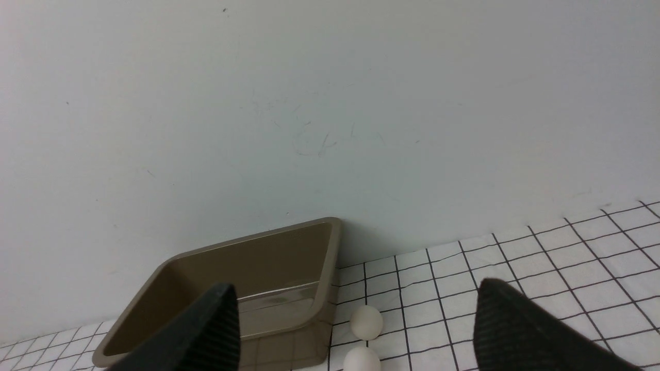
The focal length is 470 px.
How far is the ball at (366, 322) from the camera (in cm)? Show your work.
Actual size ≈ 4.0 cm
Endpoints: (366, 305), (366, 340)
Apparent size = 340 − 305 = 35 px
Depth = focal length × actual size ÷ apparent size = 470 × 4.0 ÷ 35 = 53.7 cm
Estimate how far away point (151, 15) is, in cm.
57.1
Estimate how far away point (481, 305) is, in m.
0.111
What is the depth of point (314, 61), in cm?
57.8
